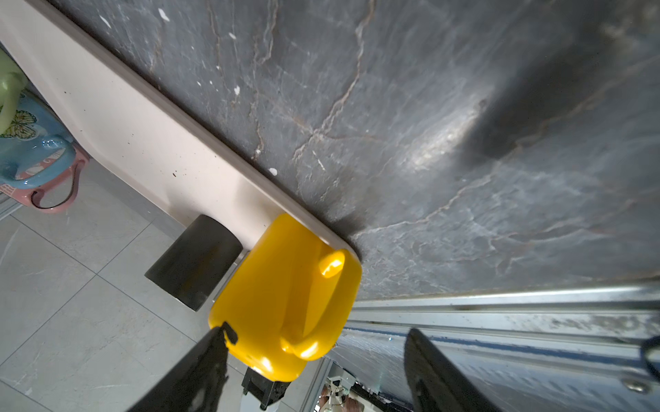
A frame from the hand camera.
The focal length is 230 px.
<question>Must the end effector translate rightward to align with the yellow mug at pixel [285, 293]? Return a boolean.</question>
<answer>False</answer>
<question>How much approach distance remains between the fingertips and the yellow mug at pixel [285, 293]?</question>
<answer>5 cm.</answer>
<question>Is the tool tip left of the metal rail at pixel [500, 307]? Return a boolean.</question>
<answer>True</answer>
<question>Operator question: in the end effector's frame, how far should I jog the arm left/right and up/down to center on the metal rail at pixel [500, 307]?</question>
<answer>You'd move 12 cm right and 3 cm down.</answer>
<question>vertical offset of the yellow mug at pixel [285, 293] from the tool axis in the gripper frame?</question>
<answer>The gripper should go 3 cm down.</answer>
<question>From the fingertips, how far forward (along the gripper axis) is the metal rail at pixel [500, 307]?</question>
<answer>Estimated 4 cm.</answer>
